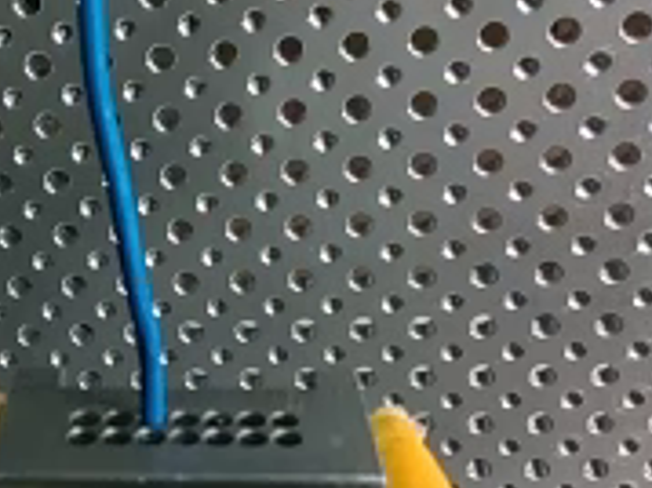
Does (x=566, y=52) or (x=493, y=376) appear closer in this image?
(x=566, y=52)

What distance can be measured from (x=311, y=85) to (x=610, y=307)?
12.5cm

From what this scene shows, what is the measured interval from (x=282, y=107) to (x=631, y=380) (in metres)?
0.154

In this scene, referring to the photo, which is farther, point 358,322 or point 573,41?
point 358,322

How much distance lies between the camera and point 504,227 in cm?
36.9

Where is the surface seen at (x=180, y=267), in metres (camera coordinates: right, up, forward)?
(-0.050, -0.008, 0.377)

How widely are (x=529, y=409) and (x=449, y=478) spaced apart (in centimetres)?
4.2

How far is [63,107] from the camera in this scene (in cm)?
35.1

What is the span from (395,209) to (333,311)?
0.144 ft

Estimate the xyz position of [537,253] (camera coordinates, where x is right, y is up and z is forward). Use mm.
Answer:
(68, -3, 373)

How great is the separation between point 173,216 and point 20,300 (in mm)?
67

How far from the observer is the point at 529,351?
1.278ft

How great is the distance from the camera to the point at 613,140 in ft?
1.165

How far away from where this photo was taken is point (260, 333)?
1.272ft

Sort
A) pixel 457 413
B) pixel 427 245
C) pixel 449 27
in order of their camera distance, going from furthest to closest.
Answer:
pixel 457 413 > pixel 427 245 > pixel 449 27

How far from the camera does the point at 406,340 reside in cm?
38.9

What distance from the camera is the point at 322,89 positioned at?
0.349 metres

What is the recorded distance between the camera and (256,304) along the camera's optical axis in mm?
383

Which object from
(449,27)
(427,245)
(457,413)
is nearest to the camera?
(449,27)

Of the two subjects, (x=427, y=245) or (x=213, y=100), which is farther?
(x=427, y=245)

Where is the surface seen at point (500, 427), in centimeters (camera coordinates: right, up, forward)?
(6.2, -6.6, 40.4)

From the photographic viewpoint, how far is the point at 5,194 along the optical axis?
1.197ft

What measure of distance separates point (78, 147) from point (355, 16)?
0.326ft
